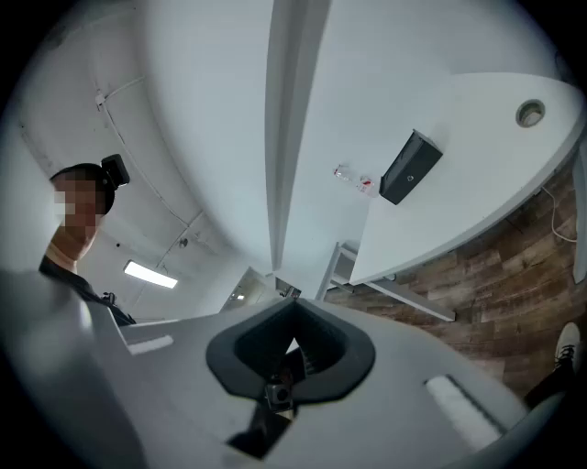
Find the depth of the surface at (x=292, y=121).
A) 67.4 cm
B) 47.4 cm
A) 67.4 cm
The surface at (x=297, y=191) is less than 200 cm from camera, true?
A) No
B) Yes
B) Yes
What is the true 3D distance from the surface at (x=219, y=308) to the surface at (x=292, y=121)?
A) 260.2 cm
B) 389.9 cm
B) 389.9 cm
the depth at the surface at (x=383, y=124)?
A) 47.9 cm
B) 28.1 cm
A) 47.9 cm
